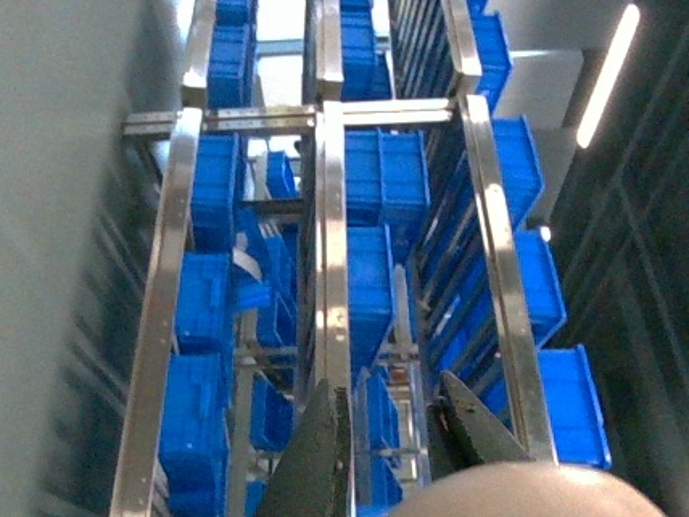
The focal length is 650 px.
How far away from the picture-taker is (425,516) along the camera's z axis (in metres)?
0.075

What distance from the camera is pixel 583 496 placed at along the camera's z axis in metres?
0.073

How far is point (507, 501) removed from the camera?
7.4 cm

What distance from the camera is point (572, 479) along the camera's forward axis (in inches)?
3.01

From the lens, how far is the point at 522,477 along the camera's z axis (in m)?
0.077

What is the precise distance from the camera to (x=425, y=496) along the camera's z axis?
80mm
